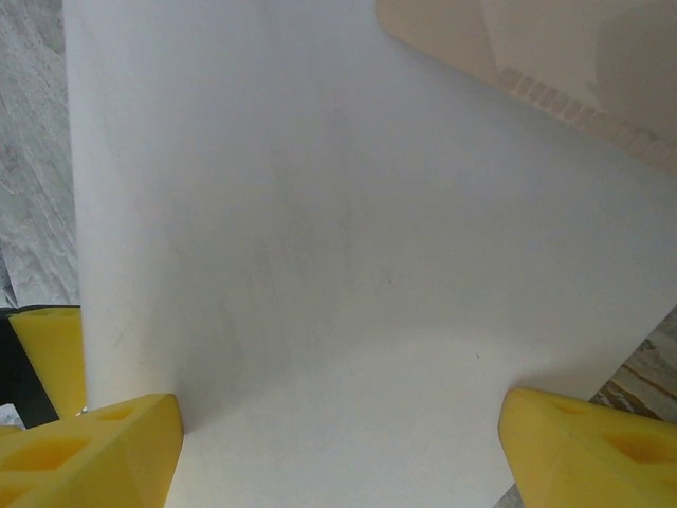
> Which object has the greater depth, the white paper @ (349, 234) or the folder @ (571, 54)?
the white paper
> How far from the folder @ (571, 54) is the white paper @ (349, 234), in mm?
58 mm
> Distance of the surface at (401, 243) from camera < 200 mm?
yes
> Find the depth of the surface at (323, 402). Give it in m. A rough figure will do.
0.12 m
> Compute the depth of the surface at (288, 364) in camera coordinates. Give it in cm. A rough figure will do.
13 cm
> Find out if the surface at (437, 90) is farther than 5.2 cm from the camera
yes
